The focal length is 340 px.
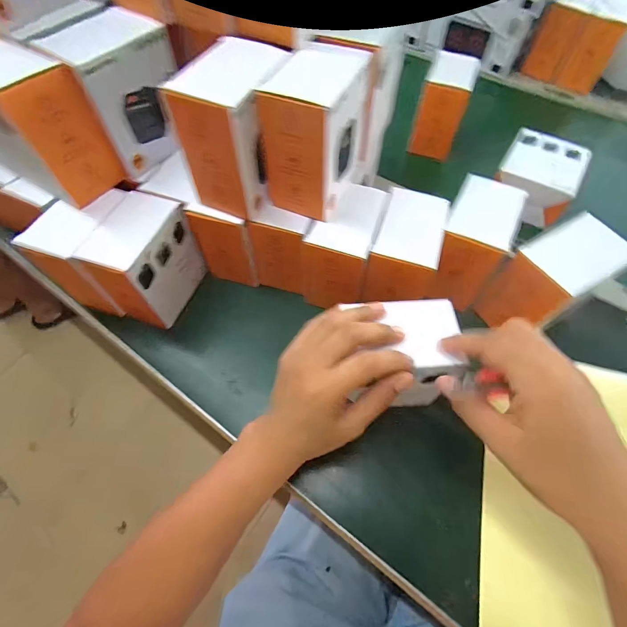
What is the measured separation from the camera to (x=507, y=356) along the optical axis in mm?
217

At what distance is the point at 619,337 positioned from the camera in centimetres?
41.0

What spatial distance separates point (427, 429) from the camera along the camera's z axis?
349 millimetres

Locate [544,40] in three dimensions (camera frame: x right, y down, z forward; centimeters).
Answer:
(42.4, -50.2, 62.2)

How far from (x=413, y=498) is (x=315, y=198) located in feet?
1.000

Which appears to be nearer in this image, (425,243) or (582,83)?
(425,243)

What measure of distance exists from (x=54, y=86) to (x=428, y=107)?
456 millimetres

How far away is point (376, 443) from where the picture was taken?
358 millimetres

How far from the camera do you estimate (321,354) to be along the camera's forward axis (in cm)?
25.4

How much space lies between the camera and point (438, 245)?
1.086 ft

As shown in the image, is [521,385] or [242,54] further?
[242,54]

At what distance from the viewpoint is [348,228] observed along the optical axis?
341 millimetres

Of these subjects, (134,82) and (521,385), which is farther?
(134,82)

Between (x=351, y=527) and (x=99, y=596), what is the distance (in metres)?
0.210

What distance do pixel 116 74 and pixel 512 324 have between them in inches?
15.53

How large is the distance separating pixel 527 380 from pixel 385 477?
0.194 m

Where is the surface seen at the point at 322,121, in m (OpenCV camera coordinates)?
(0.007, -0.146, 0.256)

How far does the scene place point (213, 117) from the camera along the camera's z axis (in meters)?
0.257

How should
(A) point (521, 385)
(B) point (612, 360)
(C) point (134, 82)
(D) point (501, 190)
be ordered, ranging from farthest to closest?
(B) point (612, 360) → (D) point (501, 190) → (C) point (134, 82) → (A) point (521, 385)

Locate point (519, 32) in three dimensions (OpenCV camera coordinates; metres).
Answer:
(0.370, -0.503, 0.607)

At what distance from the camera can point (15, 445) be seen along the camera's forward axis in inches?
53.92

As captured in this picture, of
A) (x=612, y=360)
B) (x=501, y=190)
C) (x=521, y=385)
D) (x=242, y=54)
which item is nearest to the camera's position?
(x=521, y=385)

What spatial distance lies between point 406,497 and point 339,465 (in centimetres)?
7.1
